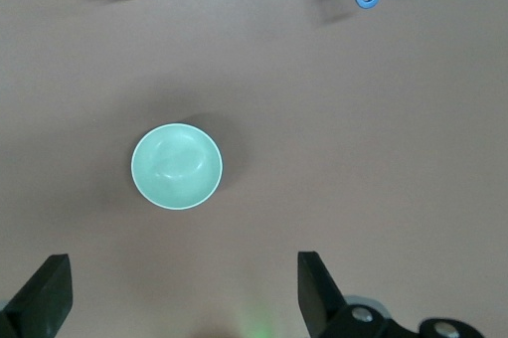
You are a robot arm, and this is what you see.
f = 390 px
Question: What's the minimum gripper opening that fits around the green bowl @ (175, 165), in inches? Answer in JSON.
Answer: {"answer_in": 5.3}

